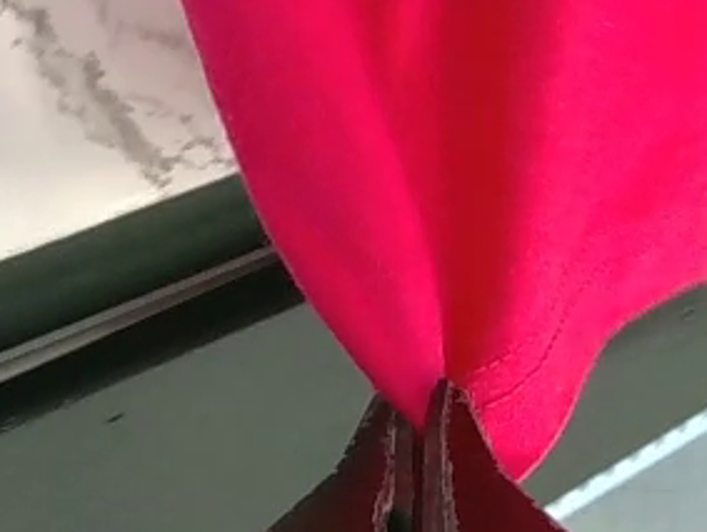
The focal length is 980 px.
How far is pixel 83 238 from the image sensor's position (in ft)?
0.57

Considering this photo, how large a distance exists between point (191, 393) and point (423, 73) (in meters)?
0.09

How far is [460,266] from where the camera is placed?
148 mm

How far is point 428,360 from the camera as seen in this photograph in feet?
0.47

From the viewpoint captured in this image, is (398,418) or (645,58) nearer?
(398,418)

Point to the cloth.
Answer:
(615, 18)

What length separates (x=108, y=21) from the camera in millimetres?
155

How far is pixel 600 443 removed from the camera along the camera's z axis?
0.29m

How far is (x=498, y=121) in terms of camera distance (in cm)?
14.8

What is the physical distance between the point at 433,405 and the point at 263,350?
7.6 centimetres

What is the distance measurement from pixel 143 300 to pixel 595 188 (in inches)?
3.40

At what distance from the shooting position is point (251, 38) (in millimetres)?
140

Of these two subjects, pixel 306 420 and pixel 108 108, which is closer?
pixel 108 108

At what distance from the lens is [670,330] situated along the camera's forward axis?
0.28 meters

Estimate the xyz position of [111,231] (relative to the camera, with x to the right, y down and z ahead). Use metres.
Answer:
(-0.042, -0.006, 0.175)

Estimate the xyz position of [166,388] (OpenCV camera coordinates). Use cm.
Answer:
(-3.7, 2.4, 19.6)

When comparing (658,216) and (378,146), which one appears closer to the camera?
(378,146)
